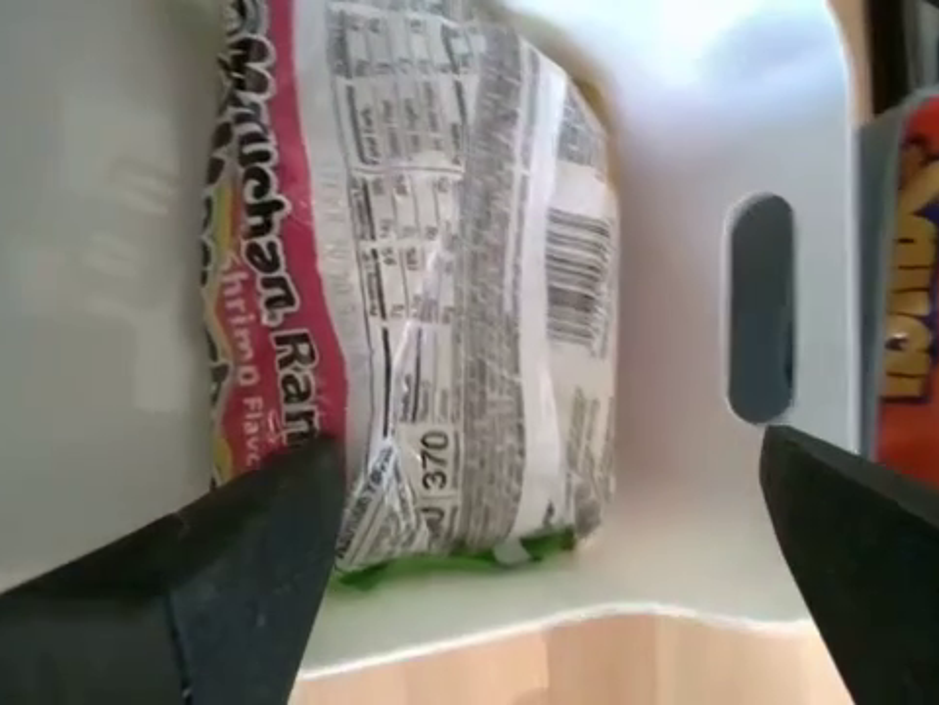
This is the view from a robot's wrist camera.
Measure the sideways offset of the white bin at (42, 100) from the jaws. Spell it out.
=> Nine centimetres left.
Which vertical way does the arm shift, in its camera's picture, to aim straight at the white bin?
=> Up.
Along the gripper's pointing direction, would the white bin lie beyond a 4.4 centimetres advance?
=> No.
